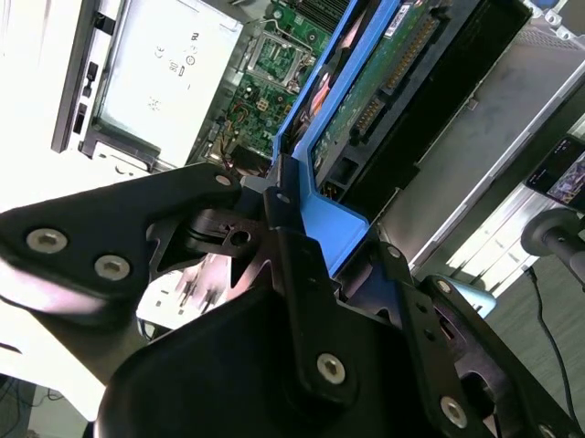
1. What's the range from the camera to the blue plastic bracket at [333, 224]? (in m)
0.128
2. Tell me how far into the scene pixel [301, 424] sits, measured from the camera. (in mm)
60
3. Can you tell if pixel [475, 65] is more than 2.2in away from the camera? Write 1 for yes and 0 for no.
1
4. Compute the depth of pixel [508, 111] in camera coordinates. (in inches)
13.1
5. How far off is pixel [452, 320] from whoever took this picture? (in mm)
108
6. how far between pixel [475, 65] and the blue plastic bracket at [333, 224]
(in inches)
2.6
